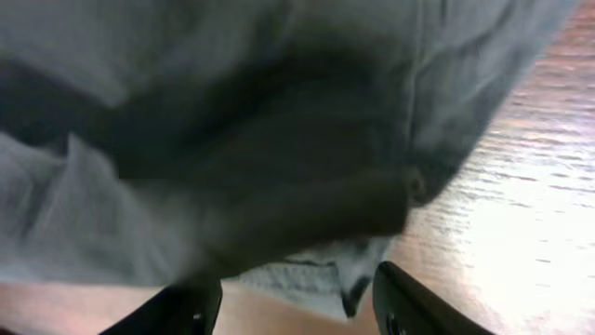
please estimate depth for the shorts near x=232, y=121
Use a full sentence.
The image puts the shorts near x=232, y=121 at a depth of 4.0 inches.
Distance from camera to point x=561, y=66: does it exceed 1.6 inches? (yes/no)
Yes.
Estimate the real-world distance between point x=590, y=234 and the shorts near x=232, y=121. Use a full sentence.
As the crow flies, point x=590, y=234 to the shorts near x=232, y=121 is 4.4 inches.
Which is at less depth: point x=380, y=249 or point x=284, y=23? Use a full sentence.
Out of point x=380, y=249 and point x=284, y=23, closest to the camera is point x=284, y=23.
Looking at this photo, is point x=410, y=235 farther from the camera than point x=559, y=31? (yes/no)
Yes.
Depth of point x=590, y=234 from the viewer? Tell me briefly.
Looking through the camera, point x=590, y=234 is about 3.4 inches away.
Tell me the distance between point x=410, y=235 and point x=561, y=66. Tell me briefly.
From point x=410, y=235 to point x=561, y=66 it is 2.4 inches.
